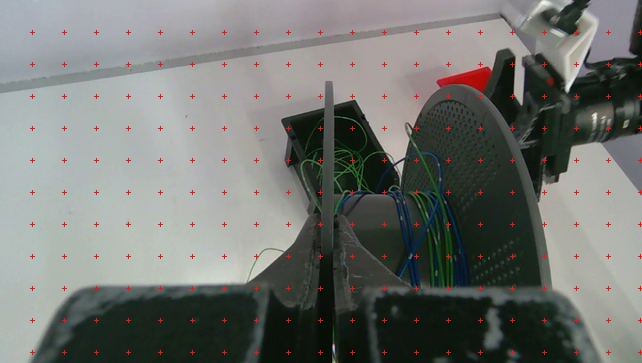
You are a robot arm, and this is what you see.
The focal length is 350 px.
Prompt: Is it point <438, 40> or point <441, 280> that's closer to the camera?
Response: point <441, 280>

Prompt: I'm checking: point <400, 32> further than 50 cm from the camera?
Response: yes

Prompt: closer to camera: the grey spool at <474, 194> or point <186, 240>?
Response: the grey spool at <474, 194>

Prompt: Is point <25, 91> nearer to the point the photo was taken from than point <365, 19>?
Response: yes

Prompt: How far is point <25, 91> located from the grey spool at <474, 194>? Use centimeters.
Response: 65.7 cm

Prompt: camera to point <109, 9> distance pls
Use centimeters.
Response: 50.7 cm

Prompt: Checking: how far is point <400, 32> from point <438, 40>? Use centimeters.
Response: 8.8 cm

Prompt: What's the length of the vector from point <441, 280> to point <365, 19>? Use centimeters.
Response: 66.9 cm

